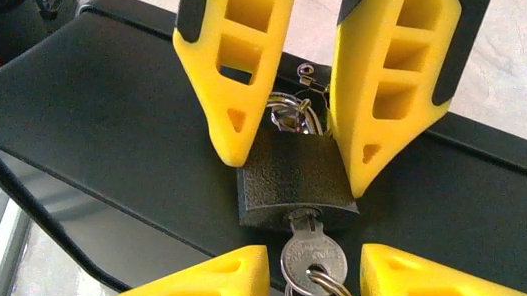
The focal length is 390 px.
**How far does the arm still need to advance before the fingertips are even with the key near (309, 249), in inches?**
I'd say 0.3 in.

